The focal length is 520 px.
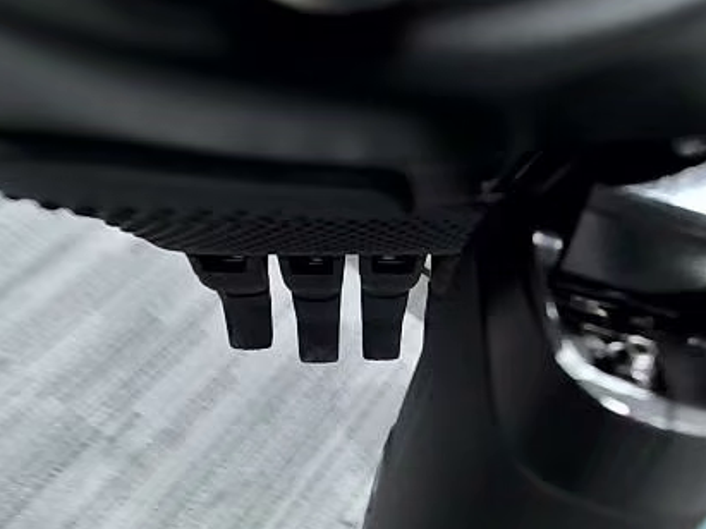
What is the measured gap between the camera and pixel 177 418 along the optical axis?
0.584 metres

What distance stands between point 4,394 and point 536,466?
664 mm

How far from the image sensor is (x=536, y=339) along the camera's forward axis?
0.062m

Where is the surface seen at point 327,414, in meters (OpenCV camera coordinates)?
(-0.030, 0.178, 0.602)

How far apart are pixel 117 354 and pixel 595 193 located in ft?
2.078

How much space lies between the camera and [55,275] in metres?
0.638

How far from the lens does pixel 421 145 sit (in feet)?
0.198

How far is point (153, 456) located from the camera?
0.565 m

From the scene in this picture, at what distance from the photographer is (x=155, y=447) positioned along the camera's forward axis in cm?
56.9

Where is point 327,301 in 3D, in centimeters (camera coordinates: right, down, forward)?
(-0.7, 1.1, 15.2)

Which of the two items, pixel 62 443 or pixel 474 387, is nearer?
pixel 474 387

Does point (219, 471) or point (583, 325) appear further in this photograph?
point (219, 471)

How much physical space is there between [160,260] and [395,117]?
0.648m

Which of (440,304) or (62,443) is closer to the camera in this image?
(440,304)

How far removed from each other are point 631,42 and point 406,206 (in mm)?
32

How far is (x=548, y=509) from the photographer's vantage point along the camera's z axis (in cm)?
6.4

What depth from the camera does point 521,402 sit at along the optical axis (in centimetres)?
6.4

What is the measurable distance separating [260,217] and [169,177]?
15mm

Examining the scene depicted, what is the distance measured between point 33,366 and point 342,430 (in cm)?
35.5

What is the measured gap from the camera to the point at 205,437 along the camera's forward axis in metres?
0.579

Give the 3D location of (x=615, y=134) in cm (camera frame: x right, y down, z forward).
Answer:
(3.0, -1.5, 6.0)
